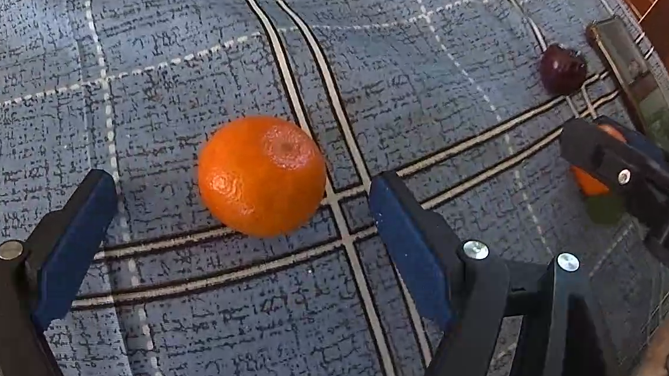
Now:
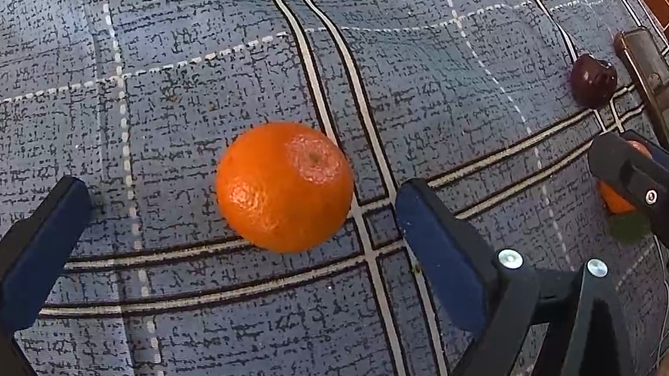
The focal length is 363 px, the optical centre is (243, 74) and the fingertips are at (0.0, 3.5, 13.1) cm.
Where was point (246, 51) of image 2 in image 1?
[222, 51]
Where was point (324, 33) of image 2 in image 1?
[296, 32]
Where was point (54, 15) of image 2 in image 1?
[39, 22]
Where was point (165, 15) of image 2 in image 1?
[145, 20]
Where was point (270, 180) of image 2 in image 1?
[246, 168]
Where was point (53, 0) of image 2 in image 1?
[38, 8]
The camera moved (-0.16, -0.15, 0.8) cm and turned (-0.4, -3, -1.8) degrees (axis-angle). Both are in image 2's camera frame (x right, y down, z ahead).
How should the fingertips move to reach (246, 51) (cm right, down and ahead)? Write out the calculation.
In image 1: (222, 51)
Lens distortion: small
Corrected for the turn = (222, 51) rotated by (0.4, 3, 1.8) degrees = (242, 48)
Parallax in x = 242 - 246 = -4 px, too small to triangulate
Estimated depth ≈ 13.8 cm
Right of the camera = (x - centre x) * depth / focal length = (246 - 243) * 13.8 / 363 = 0.1 cm
Down from the camera = (y - centre y) * depth / focal length = (51 - 74) * 13.8 / 363 = -0.9 cm
Offset = (right, down, depth) - fingertips = (0.1, -0.9, 13.8) - (0.0, 3.5, 13.1) = (0.1, -4.4, 0.7) cm
Would the fingertips close on that exact spot? no
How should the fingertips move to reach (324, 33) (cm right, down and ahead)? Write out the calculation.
In image 1: (296, 32)
Lens distortion: small
Corrected for the turn = (296, 32) rotated by (0.4, 3, 1.8) degrees = (317, 31)
Parallax in x = 317 - 324 = -7 px, too small to triangulate
Estimated depth ≈ 14.0 cm
Right of the camera = (x - centre x) * depth / focal length = (324 - 243) * 14.0 / 363 = 3.1 cm
Down from the camera = (y - centre y) * depth / focal length = (33 - 74) * 14.0 / 363 = -1.6 cm
Offset = (right, down, depth) - fingertips = (3.1, -1.6, 14.0) - (0.0, 3.5, 13.1) = (3.1, -5.1, 0.9) cm
Would the fingertips close on that exact spot? no
